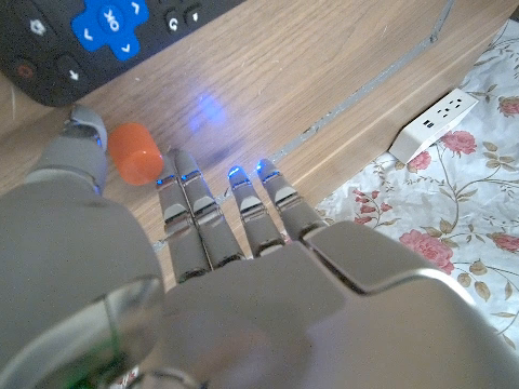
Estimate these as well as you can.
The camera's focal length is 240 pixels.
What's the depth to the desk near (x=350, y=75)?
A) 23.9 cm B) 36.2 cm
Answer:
A
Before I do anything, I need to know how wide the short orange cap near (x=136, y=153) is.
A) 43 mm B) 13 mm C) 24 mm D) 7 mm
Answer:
C
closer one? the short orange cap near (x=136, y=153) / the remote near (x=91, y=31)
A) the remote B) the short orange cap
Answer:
A
